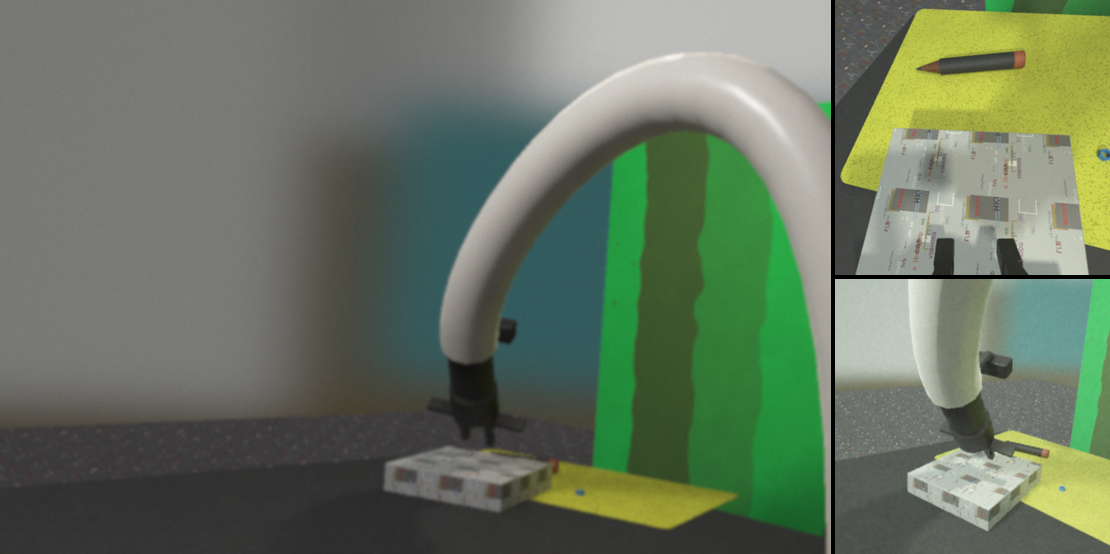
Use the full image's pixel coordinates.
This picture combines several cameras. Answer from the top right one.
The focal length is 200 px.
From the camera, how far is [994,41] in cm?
26.1

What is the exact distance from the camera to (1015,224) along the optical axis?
141 mm

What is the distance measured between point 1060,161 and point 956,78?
14.7cm

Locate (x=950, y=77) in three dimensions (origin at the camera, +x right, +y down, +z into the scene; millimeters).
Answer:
(-26, -72, 241)

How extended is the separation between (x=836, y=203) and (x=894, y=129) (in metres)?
0.093

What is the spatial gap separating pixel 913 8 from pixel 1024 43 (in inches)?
57.59

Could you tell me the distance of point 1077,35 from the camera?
25.7cm

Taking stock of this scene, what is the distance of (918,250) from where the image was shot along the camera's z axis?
13.6 centimetres

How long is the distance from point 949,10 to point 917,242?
0.300 meters

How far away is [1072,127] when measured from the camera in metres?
0.206

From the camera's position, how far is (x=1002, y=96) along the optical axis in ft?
0.739

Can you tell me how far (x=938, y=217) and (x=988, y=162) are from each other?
5.6cm

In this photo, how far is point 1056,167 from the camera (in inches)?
6.17

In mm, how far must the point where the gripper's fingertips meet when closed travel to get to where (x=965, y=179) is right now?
52

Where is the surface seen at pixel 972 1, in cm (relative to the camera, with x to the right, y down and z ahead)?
(-0.1, -92.6, 138.0)

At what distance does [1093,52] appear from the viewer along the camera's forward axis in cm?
24.4

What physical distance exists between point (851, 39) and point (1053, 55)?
1.504 metres

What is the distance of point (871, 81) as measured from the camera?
0.246 metres

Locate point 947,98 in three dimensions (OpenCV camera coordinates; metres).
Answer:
(-0.029, -0.045, 0.228)
